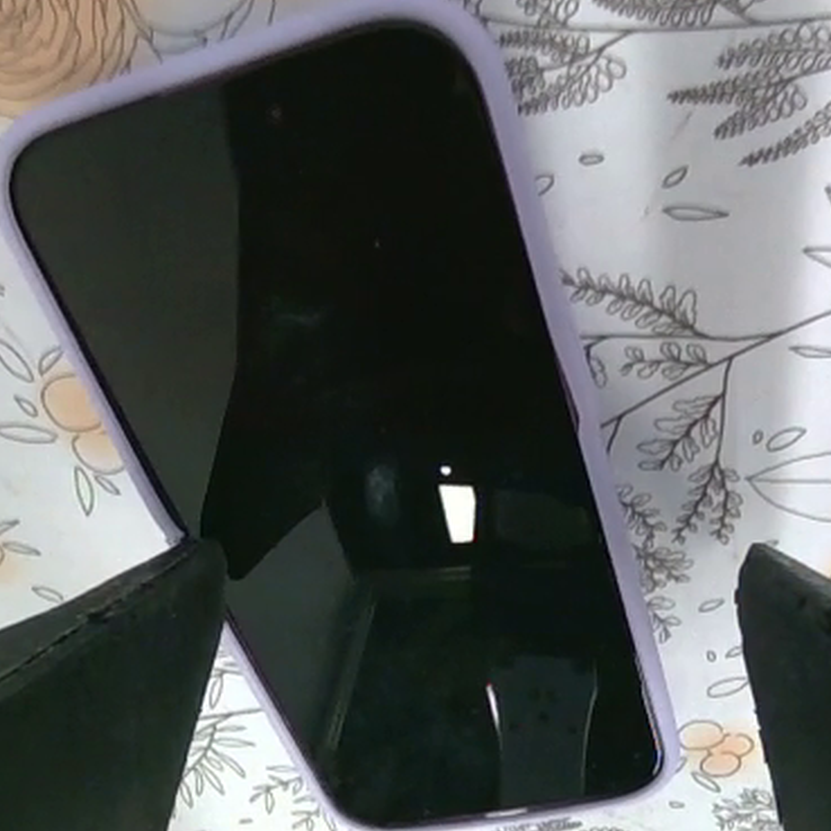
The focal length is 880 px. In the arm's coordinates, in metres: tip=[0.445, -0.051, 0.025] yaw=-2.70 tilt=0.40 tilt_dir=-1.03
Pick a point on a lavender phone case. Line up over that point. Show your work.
Lavender phone case: pixel (429, 12)
Where the gripper would land: (475, 538)
Gap right in the image ≈ -0.007 m
Gap up in the image ≈ 0.083 m
Image right, in the arm's axes = (cos(yaw), sin(yaw)) = (cos(-2.70), sin(-2.70)) = (-0.904, -0.427)
Image up, in the arm's axes = (-sin(yaw), cos(yaw)) = (0.427, -0.904)
Move = gap right × image right + gap up × image up = -0.007 × (-0.904, -0.427) + 0.083 × (0.427, -0.904) = (0.042, -0.072) m
Target = tip + move = (0.445, -0.051) + (0.042, -0.072) = (0.487, -0.123) m
Distance to move = √(0.042² + (-0.072)²) = 0.083 m
Lined up before the move (within 0.02 m)? 0.083 ≥ 0.02, so no
